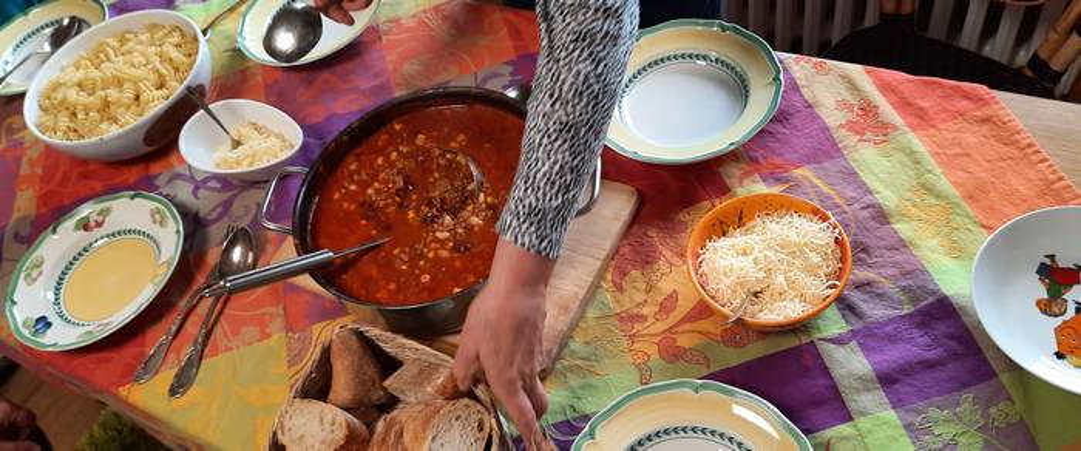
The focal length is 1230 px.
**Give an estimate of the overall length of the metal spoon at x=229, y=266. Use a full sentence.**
Physically, the metal spoon at x=229, y=266 is about 0.21 meters in length.

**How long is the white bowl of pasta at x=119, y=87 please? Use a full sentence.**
The overall length of the white bowl of pasta at x=119, y=87 works out to 0.25 meters.

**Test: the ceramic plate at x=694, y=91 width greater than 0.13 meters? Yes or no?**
yes

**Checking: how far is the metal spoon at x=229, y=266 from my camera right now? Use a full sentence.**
The range from the camera to the metal spoon at x=229, y=266 is 1.41 meters.

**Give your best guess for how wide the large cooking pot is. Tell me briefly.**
The large cooking pot measures 0.28 meters across.

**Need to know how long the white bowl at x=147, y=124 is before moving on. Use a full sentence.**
The length of the white bowl at x=147, y=124 is about 0.24 meters.

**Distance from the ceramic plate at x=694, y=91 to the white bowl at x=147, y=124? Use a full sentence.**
The estimated distance from the ceramic plate at x=694, y=91 to the white bowl at x=147, y=124 is 0.67 meters.

